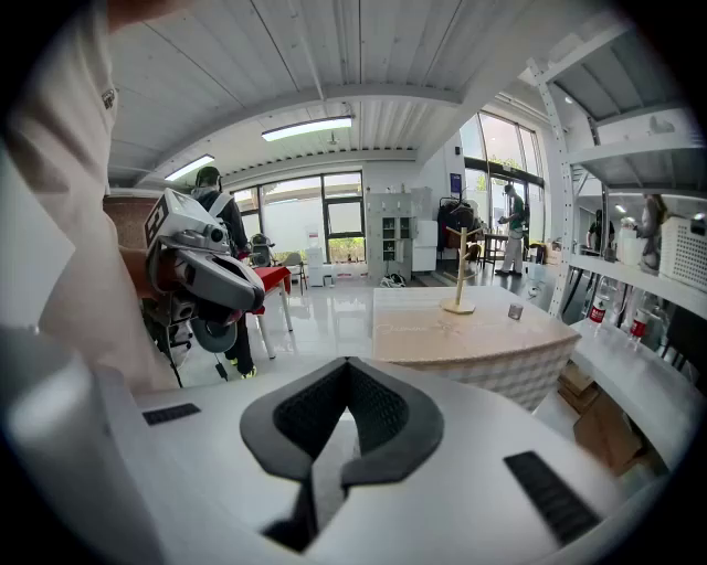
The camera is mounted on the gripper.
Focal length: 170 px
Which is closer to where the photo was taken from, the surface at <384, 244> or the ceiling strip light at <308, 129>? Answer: The closer one is the ceiling strip light at <308, 129>.
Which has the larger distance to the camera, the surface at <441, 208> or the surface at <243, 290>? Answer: The surface at <441, 208> is more distant.
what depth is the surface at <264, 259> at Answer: Roughly 2.95 m from the viewpoint.
